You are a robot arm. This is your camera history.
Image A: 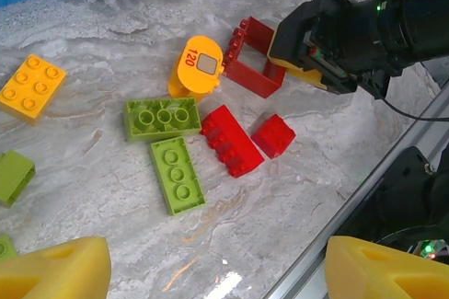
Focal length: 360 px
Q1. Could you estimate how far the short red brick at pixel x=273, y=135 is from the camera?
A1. 35.7cm

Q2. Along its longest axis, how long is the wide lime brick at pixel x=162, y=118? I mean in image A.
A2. 6.7cm

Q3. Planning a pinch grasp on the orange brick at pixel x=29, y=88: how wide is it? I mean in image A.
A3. 3.2cm

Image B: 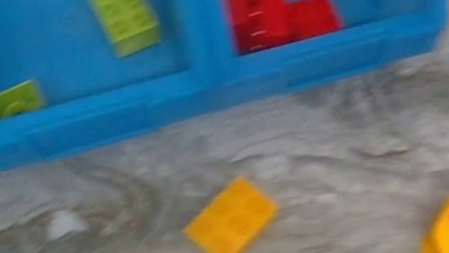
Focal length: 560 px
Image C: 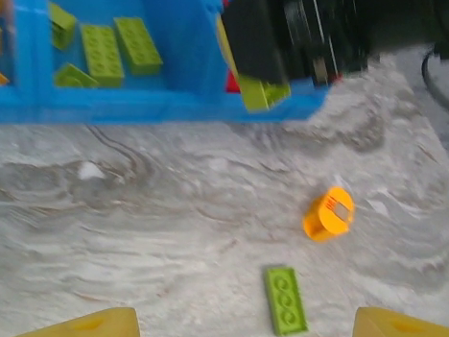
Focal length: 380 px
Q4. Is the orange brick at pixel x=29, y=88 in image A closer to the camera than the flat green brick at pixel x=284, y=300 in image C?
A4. yes

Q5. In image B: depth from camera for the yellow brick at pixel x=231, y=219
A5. 32.7cm

